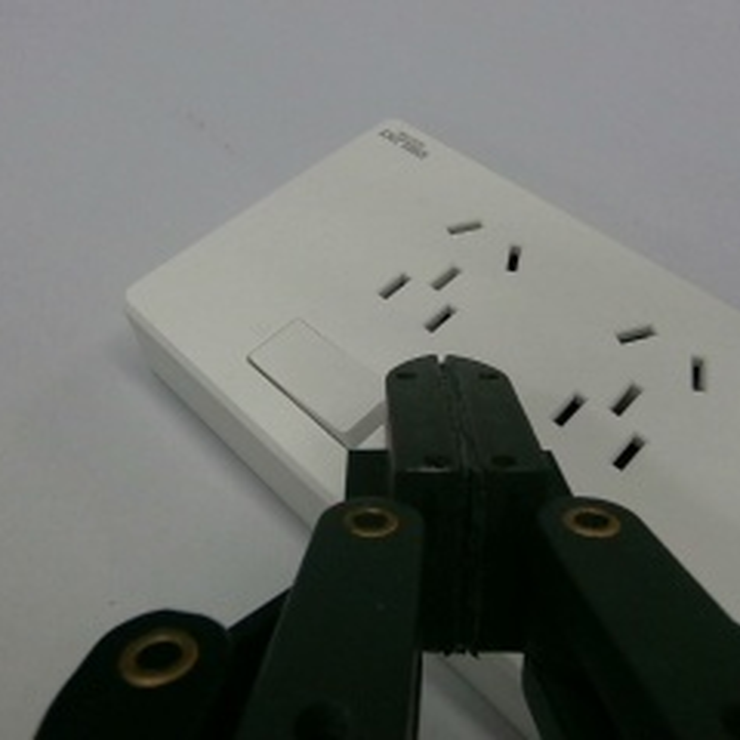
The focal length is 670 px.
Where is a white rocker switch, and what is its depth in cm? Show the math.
Location: (312, 377)
Edge pixels: (302, 405), (346, 354)
Size in pixels = sqrt((346 - 302)^2 + (405 - 354)^2) = 67 px
Physical size ≈ 1.3 cm
Distance from the camera = focal length * physical size / size in pixels = 670 * 1.3 / 67 = 13.0 cm
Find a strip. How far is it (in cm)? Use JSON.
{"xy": [661, 371], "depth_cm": 12.6}
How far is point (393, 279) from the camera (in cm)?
14.0
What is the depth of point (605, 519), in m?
0.072
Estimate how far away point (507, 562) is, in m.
0.077
